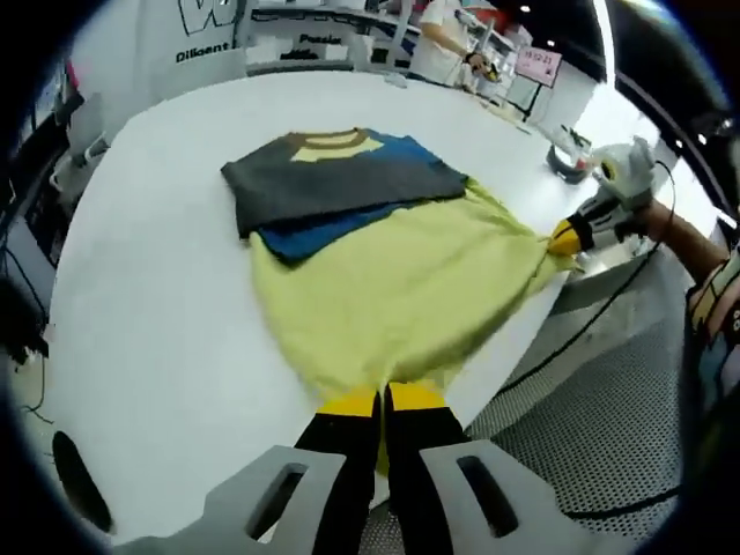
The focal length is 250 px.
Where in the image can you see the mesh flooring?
[601, 393]

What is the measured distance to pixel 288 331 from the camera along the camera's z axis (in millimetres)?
163

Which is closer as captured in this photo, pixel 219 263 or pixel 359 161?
pixel 219 263

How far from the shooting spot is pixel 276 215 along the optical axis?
207 millimetres

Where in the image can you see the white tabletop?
[150, 323]

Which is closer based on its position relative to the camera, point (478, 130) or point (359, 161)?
point (359, 161)

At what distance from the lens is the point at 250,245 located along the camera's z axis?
202 millimetres

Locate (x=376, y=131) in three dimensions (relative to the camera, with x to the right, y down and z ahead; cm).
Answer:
(0.1, -27.2, 40.0)

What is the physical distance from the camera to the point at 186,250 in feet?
0.607

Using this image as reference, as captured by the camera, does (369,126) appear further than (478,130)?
No

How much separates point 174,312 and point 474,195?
0.381 metres

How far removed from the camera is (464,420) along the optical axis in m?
0.153

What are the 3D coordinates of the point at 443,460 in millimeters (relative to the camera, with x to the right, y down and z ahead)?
(19, 50, 52)

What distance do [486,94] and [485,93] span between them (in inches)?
0.97

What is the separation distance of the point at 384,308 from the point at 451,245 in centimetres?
10.7

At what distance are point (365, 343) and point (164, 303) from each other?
6.93 inches

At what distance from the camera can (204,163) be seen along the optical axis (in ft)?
0.865

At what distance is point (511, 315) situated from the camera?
218mm

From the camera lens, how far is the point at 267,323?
0.167 metres
